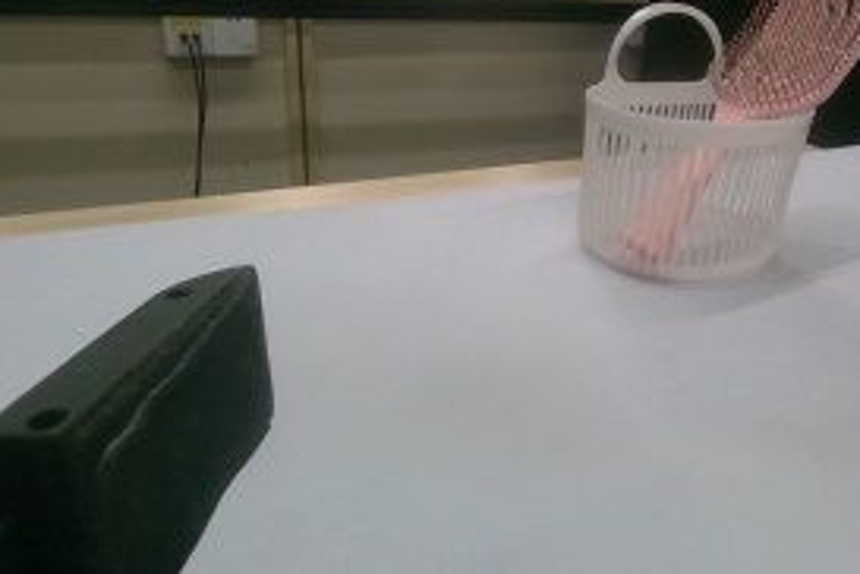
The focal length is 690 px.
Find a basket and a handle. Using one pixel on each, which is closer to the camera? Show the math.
Basket: pixel (688, 178), depth ≈ 35.2 cm
Handle: pixel (659, 7), depth ≈ 39.6 cm
Depths: 35.2 < 39.6
Closer: basket
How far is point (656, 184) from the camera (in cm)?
35.9
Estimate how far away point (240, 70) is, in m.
1.38
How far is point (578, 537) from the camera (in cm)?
21.6
